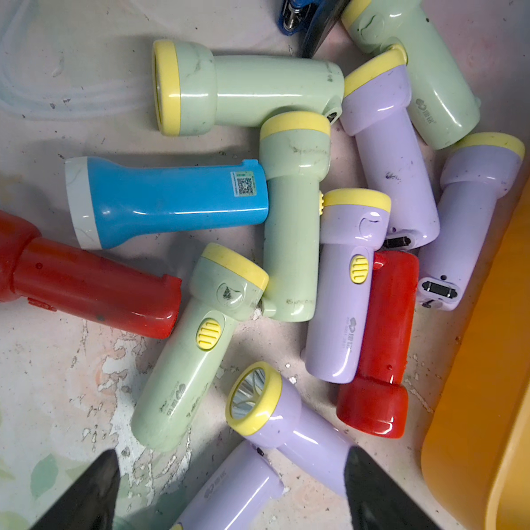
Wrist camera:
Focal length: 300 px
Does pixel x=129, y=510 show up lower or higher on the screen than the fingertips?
Pixel x=129, y=510 is lower in the photo.
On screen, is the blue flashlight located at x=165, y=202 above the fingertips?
Yes.
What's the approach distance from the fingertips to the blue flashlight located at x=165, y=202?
Estimated 110 mm.
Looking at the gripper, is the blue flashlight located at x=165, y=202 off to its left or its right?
Left, no doubt.
